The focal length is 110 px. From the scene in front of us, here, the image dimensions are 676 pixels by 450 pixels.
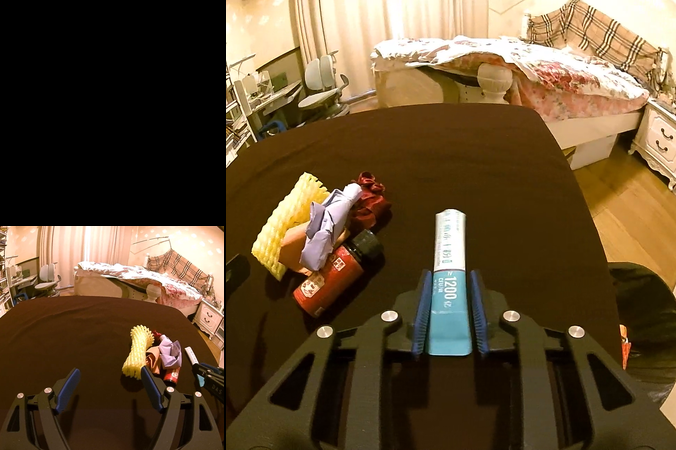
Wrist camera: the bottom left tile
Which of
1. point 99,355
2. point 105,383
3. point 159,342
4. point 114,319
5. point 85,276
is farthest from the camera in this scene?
point 85,276

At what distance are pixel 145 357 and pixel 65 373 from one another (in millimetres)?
124

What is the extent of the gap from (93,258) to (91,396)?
2928 mm

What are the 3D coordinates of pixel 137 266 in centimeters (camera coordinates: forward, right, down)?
(203.8, 61.8, -171.0)

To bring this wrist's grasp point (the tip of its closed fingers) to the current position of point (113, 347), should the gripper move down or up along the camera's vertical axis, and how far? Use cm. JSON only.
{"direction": "up", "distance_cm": 2.2}

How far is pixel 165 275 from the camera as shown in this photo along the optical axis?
5.605 feet

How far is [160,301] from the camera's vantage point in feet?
1.982

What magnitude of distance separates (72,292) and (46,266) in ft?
3.014

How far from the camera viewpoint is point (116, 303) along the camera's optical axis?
1.134 ft

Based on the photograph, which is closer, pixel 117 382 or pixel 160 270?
pixel 117 382

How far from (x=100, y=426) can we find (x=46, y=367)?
0.119m

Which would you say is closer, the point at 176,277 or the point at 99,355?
the point at 99,355

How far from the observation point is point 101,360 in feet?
0.547

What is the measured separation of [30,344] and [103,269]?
3.318ft

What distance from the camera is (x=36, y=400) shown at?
58mm

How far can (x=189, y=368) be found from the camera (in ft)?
0.531

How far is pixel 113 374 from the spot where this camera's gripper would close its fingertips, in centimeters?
2.6

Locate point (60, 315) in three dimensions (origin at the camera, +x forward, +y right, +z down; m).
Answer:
(0.258, -0.139, -0.062)

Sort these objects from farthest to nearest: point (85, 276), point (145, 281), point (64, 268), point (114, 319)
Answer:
1. point (64, 268)
2. point (85, 276)
3. point (145, 281)
4. point (114, 319)

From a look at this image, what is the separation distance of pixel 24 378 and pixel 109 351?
15.6 centimetres

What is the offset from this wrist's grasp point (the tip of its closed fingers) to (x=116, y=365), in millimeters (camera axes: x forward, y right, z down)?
(32, 11, 4)

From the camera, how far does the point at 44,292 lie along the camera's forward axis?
1.867 metres

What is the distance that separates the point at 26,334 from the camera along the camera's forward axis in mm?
191

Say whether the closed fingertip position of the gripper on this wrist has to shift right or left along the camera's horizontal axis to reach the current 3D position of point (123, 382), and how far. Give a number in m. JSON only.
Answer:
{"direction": "right", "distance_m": 0.022}

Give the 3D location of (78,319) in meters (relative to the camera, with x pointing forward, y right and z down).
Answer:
(0.248, -0.083, -0.045)

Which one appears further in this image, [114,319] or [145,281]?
[145,281]

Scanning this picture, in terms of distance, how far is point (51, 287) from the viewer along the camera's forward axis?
66.38 inches
